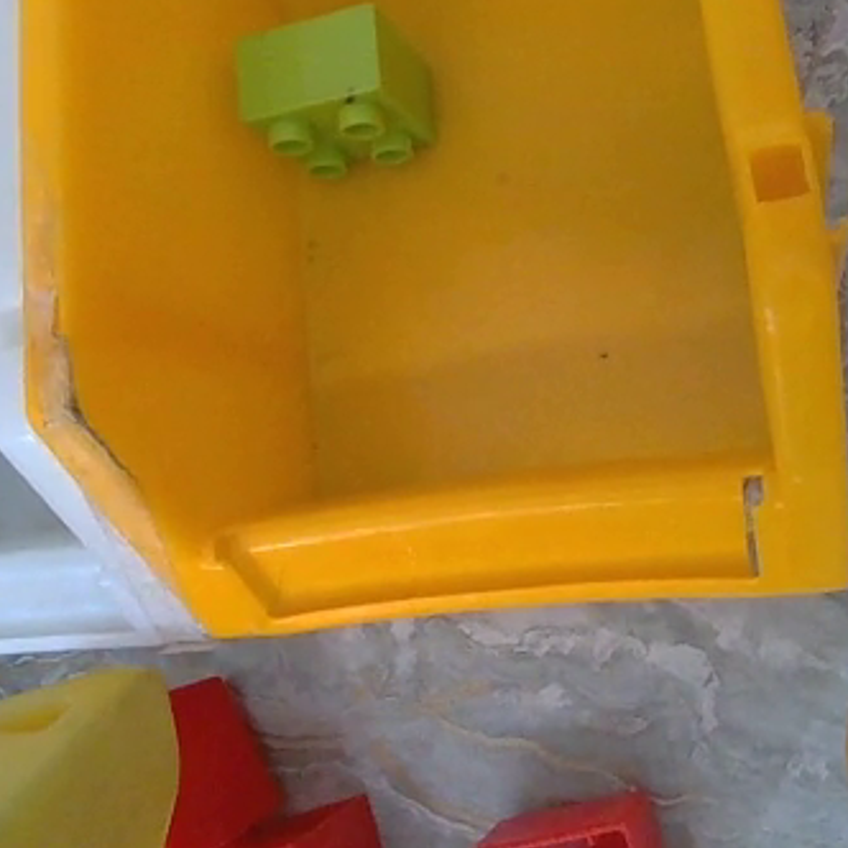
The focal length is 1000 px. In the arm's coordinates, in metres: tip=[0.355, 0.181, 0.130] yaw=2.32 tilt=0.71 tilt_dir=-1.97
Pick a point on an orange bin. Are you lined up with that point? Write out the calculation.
Orange bin: at (785, 307)
Where the gripper would land if lowered vertically: (700, 611)
Gap right in the picture ≈ 0.025 m
Gap up in the picture ≈ 0.043 m
Picture right, in the arm's axes = (cos(yaw), sin(yaw)) = (cos(2.32), sin(2.32)) = (-0.681, 0.732)
Picture up, in the arm's axes = (-sin(yaw), cos(yaw)) = (-0.732, -0.681)
Move = gap right · picture right + gap up · picture up = 0.025 · (-0.681, 0.732) + 0.043 · (-0.732, -0.681) = (-0.049, -0.011) m
Target = tip + move = (0.355, 0.181) + (-0.049, -0.011) = (0.306, 0.170) m
Length of the move = √((-0.049)² + (-0.011)²) = 0.050 m
Lined up (within 0.02 m)? 0.050 ≥ 0.02, so no
